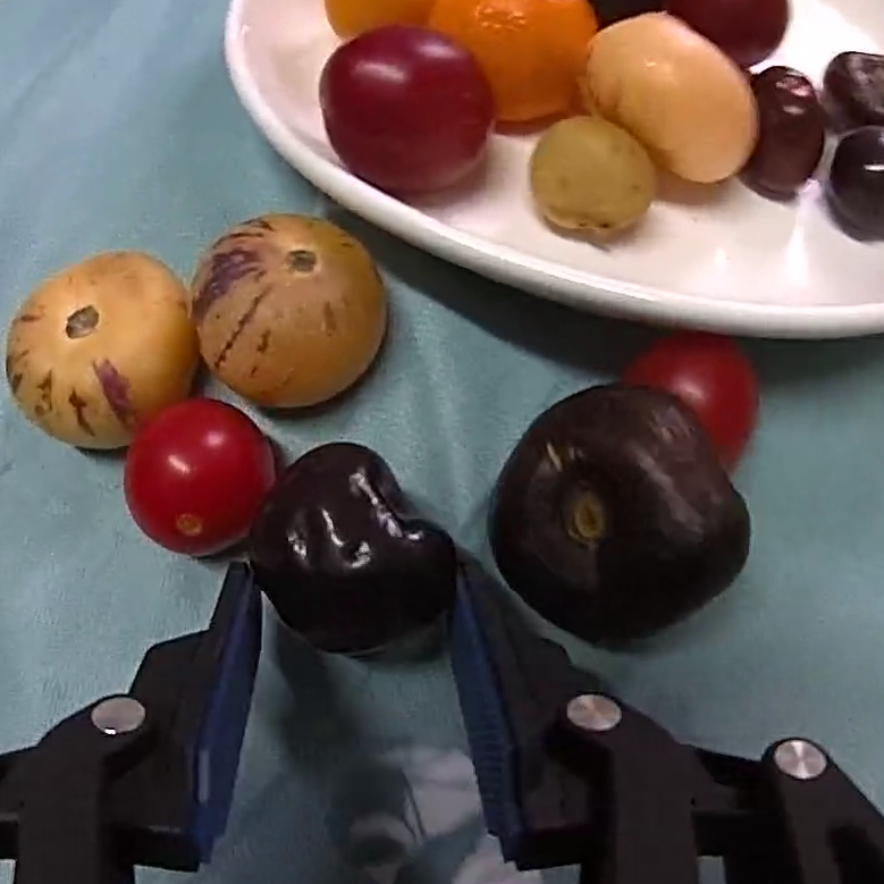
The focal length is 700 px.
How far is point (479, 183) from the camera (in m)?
0.17
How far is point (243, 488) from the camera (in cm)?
12.6
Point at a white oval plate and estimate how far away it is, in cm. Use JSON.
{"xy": [764, 278], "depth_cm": 14.2}
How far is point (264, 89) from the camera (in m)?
0.16
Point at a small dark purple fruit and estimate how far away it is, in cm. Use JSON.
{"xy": [352, 561], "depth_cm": 10.8}
